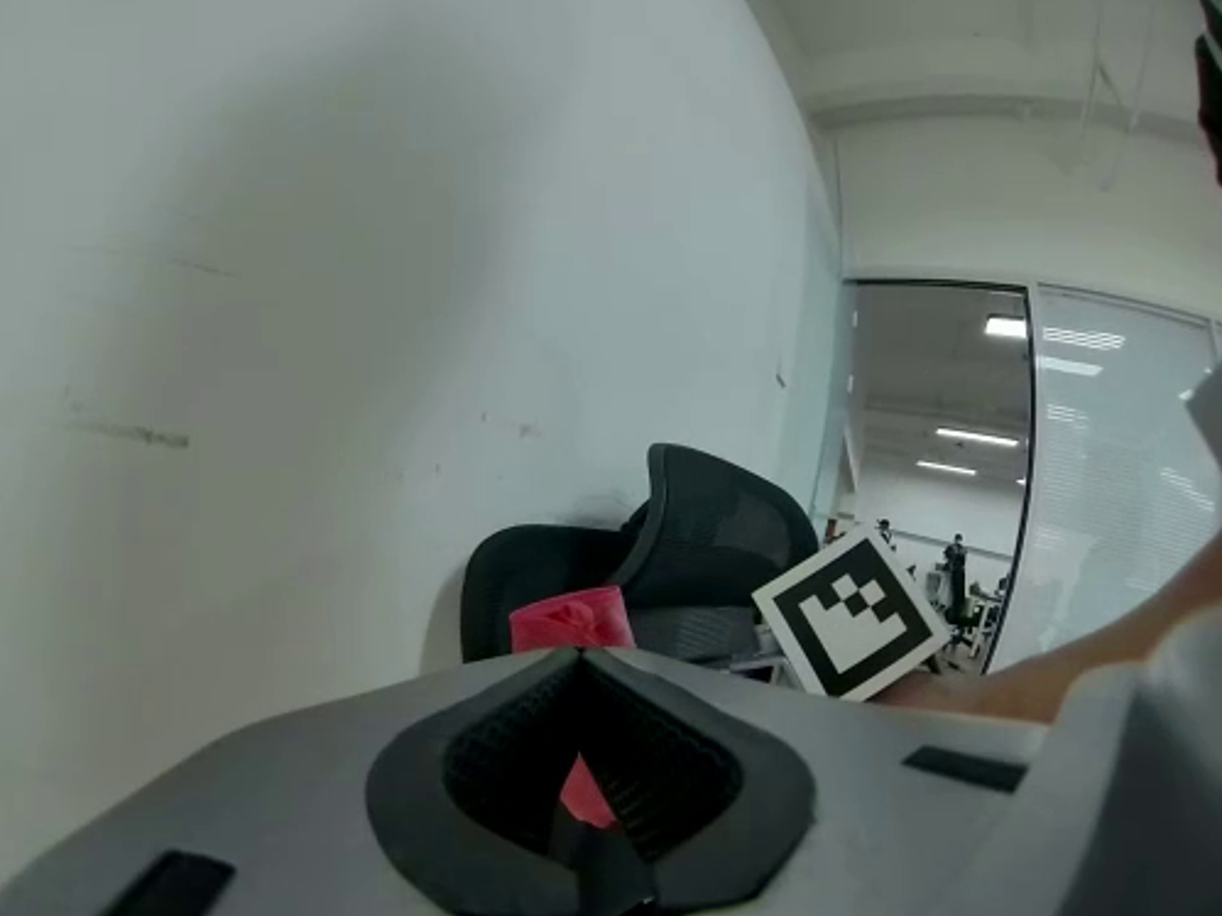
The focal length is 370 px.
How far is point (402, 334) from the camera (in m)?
0.25
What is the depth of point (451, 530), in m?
0.30
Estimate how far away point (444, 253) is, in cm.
25.9
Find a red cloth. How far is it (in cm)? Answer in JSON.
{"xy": [591, 618], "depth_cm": 20.7}
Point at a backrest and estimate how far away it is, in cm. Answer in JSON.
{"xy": [723, 530], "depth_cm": 39.8}
